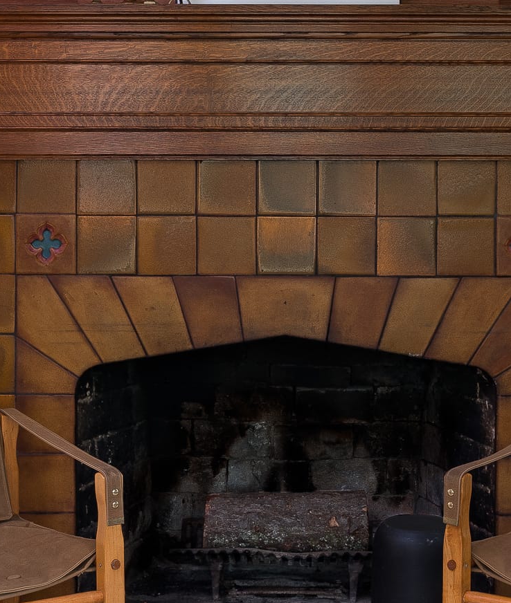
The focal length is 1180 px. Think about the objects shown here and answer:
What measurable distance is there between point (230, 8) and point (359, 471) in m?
1.47

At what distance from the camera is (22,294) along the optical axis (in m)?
3.16

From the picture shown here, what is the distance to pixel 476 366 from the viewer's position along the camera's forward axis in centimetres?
322

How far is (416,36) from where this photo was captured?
2974 mm

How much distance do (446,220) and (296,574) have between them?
1.15 m

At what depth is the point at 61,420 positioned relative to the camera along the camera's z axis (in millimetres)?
3188

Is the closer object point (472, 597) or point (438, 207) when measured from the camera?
point (472, 597)

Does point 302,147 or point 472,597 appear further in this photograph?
point 302,147

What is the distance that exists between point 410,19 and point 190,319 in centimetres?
97

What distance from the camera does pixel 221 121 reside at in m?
3.04

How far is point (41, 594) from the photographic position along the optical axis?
3.27 meters

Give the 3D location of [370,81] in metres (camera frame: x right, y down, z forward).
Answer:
(0.30, -0.57, 3.02)

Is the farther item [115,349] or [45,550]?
[115,349]

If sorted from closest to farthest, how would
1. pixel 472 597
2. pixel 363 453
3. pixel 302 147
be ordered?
pixel 472 597
pixel 302 147
pixel 363 453

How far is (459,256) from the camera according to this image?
3.14 meters

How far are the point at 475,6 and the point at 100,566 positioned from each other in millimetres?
1603

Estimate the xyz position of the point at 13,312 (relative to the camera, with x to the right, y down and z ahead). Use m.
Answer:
(-0.64, 0.03, 3.17)

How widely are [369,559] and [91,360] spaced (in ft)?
3.46

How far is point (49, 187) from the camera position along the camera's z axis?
312 centimetres

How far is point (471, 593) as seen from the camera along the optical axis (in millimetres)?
2604

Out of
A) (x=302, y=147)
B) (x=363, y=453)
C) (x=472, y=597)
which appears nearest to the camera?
(x=472, y=597)

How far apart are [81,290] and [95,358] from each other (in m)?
0.19

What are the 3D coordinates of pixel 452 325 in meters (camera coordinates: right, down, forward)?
(0.52, 0.06, 3.17)
